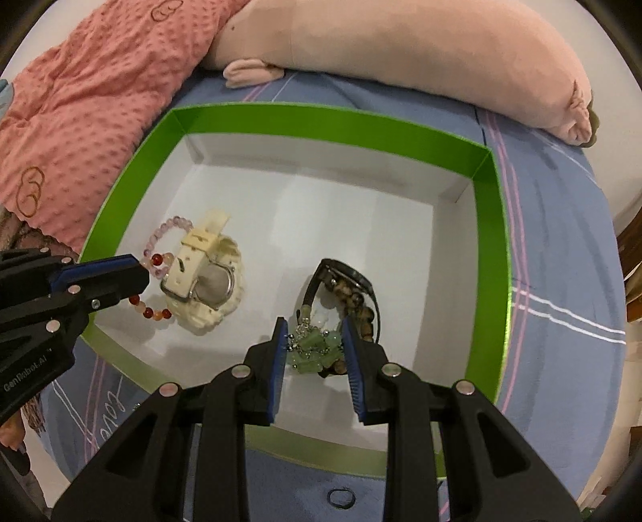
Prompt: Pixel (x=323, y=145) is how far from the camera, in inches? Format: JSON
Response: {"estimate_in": 7.3}

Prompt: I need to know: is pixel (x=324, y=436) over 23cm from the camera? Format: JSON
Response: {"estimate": false}

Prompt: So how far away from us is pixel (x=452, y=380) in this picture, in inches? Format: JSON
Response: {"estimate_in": 5.0}

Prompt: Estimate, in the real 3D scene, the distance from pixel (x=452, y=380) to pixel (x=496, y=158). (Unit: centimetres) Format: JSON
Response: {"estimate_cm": 26.0}

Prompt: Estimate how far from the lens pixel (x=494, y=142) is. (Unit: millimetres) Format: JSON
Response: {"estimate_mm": 234}

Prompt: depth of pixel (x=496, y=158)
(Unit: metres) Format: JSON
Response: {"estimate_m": 0.224}

